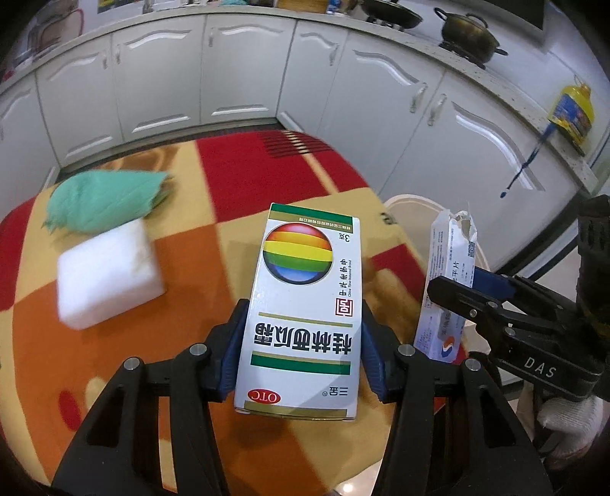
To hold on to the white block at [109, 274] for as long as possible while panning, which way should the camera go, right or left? left
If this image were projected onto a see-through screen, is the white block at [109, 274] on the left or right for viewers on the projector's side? left
